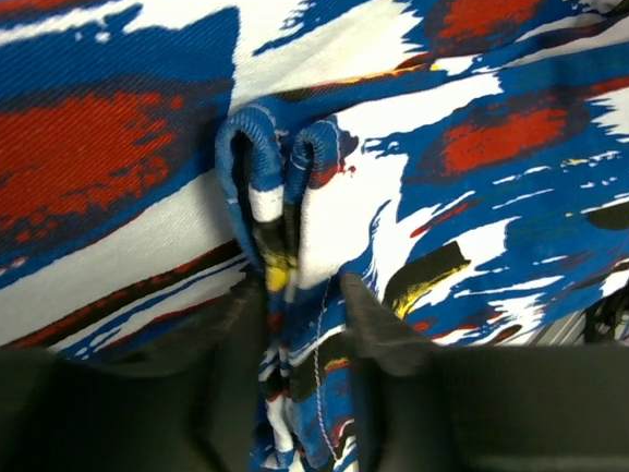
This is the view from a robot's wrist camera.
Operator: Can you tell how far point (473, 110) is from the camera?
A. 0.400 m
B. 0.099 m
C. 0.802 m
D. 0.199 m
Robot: D
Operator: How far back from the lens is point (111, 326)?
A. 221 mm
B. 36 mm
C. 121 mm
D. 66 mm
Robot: C
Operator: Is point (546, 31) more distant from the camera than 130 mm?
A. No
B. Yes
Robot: B
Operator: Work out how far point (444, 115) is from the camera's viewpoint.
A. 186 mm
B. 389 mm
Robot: A
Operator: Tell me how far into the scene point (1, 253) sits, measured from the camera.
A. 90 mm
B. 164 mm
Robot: A
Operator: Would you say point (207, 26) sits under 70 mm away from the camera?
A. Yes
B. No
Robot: B
